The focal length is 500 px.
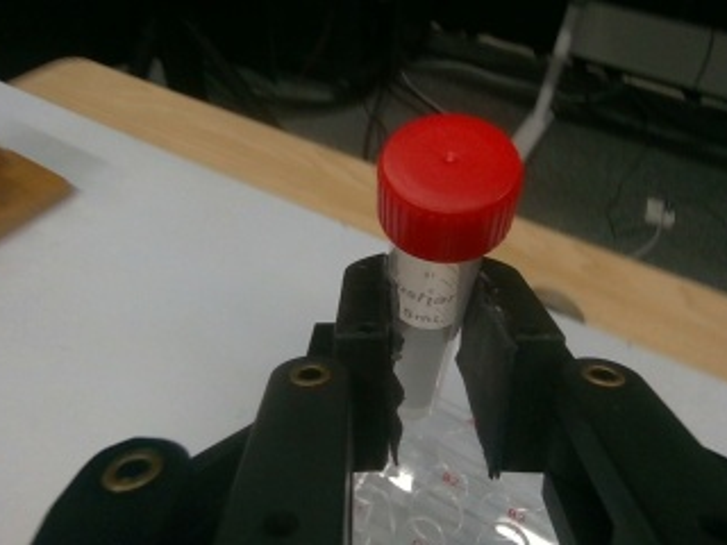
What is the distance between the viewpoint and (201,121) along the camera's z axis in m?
0.471

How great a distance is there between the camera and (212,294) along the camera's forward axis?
308mm

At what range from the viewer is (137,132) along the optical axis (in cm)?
45.2

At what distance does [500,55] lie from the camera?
191.1 centimetres

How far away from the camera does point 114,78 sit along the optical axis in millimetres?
516

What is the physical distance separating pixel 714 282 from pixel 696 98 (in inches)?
34.77

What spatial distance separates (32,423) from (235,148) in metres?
0.273

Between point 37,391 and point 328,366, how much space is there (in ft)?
0.844

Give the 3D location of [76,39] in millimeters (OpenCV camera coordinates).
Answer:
(-694, -564, 1207)

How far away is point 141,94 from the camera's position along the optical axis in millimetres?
499

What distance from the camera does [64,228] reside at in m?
0.342

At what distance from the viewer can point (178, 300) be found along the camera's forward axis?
304 millimetres

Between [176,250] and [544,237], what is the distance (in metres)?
0.271

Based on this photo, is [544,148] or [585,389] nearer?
[585,389]

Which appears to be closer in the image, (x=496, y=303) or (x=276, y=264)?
(x=496, y=303)

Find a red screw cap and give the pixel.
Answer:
[444, 239]

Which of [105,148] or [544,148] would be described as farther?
[544,148]

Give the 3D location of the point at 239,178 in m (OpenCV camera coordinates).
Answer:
(-0.103, -0.079, 0.415)
